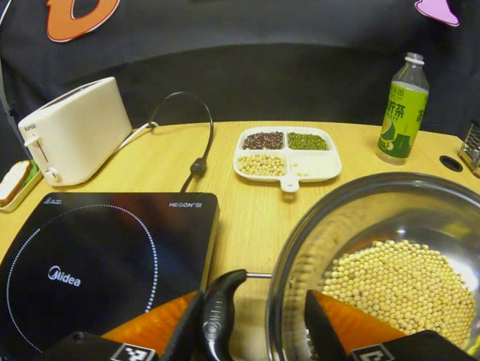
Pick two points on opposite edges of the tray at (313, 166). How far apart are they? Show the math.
Real size ~ 15.4 cm
Edge pixels: (233, 159), (339, 159)
Apparent size = 339 - 233 = 106 px
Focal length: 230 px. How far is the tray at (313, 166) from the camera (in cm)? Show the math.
Depth = focal length * real size / apparent size = 230 * 15.4 / 106 = 33.4 cm
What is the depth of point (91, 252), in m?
0.166
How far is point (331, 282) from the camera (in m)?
0.174
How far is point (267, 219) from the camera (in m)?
0.260
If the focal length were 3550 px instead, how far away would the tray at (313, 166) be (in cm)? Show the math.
Depth = focal length * real size / apparent size = 3550 * 15.4 / 106 = 515.8 cm
